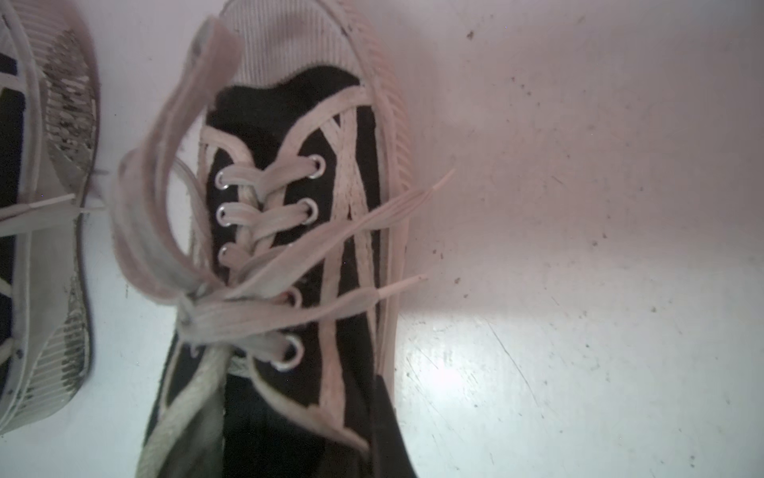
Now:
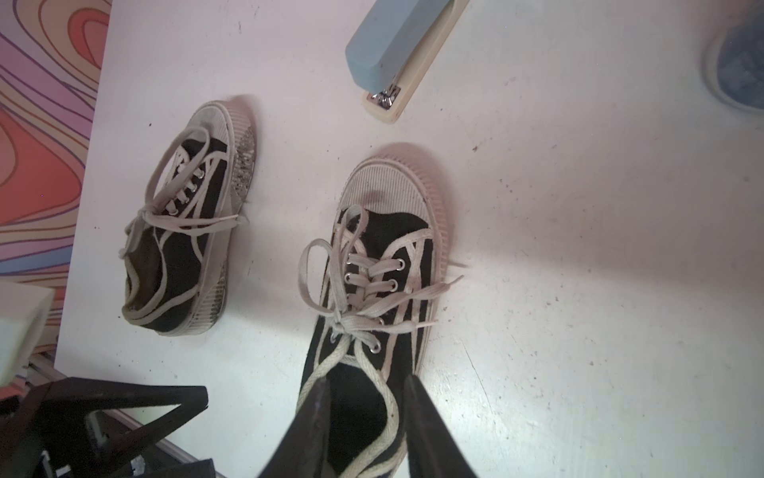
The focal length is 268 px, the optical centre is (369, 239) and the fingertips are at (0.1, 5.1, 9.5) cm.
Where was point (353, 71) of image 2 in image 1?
out of view
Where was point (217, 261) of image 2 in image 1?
[53, 285]
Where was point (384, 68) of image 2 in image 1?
out of view
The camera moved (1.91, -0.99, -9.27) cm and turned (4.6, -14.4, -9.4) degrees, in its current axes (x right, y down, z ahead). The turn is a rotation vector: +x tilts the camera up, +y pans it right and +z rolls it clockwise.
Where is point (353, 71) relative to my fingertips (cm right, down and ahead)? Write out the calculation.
Match in image 1: out of view, so can't triangulate
Depth ≈ 21.3 cm
Right of the camera ≈ -1.3 cm
Down from the camera ≈ -12.4 cm
Offset = (right, down, depth) − fingertips = (-1.3, -12.4, 21.3) − (0.1, 5.1, 9.5) = (-1.4, -17.5, 11.8) cm
Would the fingertips close on that exact spot? no
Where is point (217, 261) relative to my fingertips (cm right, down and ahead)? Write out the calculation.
Match in image 1: (53, 285)
Lens distortion: small
With the camera's turn undone = (53, 285) rotated by (-4.6, 14.4, 9.4) degrees = (174, 258)
Shift in x = 174 − 217 = -43 px
Pixels from centre = 174 − 369 = -195 px
Depth = (focal length × move right − pixels from centre × move ahead) / shift = (268 × 1.91 − (-195) × (-9.27)) / (-43) = (511.88 − 1807.65) / (-43) = -1295.77 / (-43) = 30.1 cm
Right of the camera ≈ -17.1 cm
Down from the camera ≈ 2.3 cm
Offset = (right, down, depth) − fingertips = (-17.1, 2.3, 30.1) − (0.1, 5.1, 9.5) = (-17.2, -2.8, 20.6) cm
Would the fingertips close on that exact spot? no
